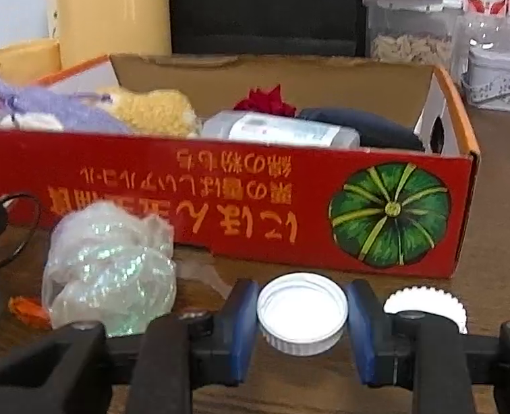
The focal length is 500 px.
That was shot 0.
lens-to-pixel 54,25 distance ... 622 mm
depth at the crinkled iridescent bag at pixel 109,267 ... 192 mm
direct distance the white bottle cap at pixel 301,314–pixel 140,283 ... 82 mm
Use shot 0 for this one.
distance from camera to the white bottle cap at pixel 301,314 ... 138 mm
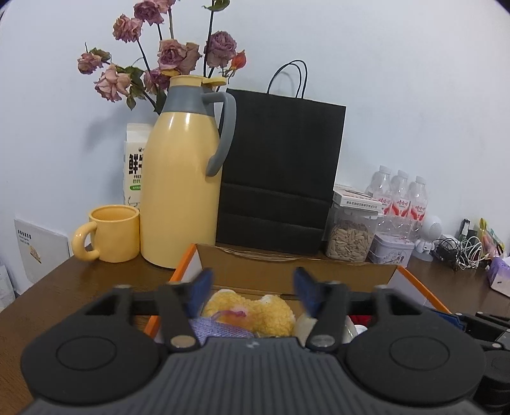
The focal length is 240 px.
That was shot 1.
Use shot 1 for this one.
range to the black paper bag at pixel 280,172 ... 476 mm
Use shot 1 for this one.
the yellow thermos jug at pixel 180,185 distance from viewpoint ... 339 mm
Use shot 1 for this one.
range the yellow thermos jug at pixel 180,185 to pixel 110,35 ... 627 mm
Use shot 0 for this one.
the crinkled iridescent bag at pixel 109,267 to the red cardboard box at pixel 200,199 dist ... 79 mm
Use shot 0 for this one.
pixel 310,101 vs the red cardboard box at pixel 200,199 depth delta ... 190 mm
